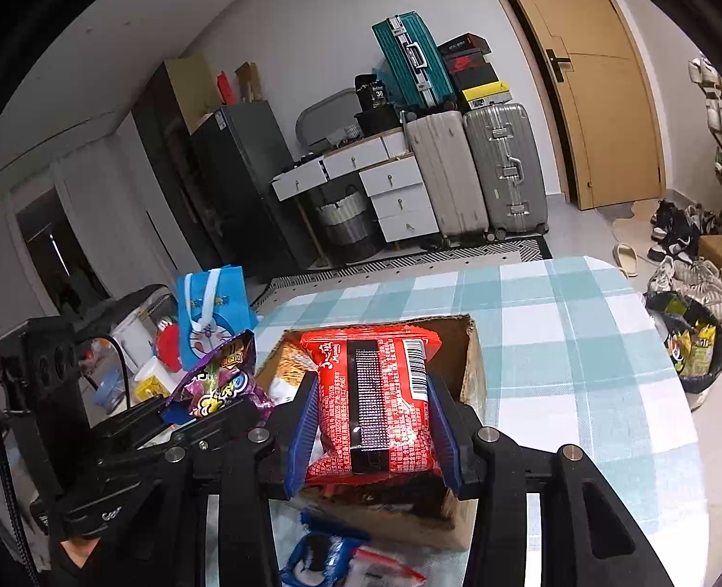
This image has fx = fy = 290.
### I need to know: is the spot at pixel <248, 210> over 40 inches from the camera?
yes

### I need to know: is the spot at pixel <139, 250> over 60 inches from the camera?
yes

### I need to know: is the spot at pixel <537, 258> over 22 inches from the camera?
yes

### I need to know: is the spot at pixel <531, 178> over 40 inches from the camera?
yes

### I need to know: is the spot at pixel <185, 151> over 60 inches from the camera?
yes

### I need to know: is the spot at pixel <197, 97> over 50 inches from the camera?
yes

